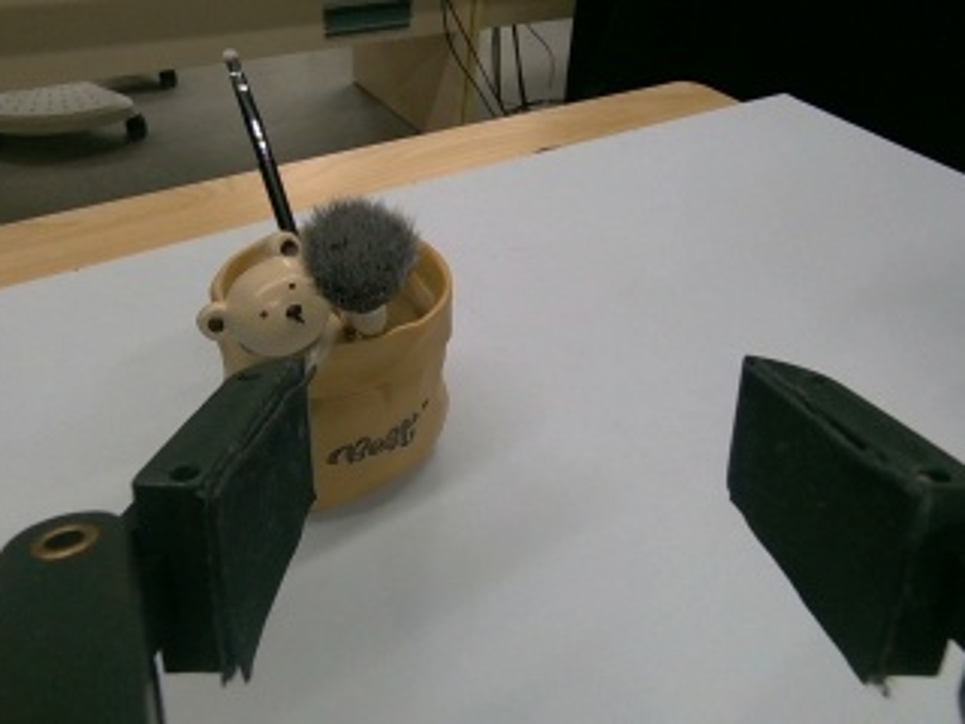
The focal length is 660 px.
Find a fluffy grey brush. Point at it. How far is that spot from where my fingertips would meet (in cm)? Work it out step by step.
Where the fingertips would meet: at (509, 405), depth ≈ 11.4 cm
Fluffy grey brush: at (360, 254), depth ≈ 13.6 cm
Ahead = object depth - fingertip depth = 13.6 - 11.4 = 2.2 cm
Right of the fingertips ≈ -2.9 cm
Down from the fingertips ≈ -3.0 cm
Total distance = √(ahead² + right² + down²) = √(2.2² + (-2.9)² + (-3.0)²) = 4.7 cm
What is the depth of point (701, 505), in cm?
25.6
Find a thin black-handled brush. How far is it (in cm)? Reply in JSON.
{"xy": [257, 134], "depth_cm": 21.7}
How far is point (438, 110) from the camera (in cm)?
178.1
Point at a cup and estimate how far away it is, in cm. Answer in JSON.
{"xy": [375, 408], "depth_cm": 21.0}
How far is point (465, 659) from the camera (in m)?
0.205
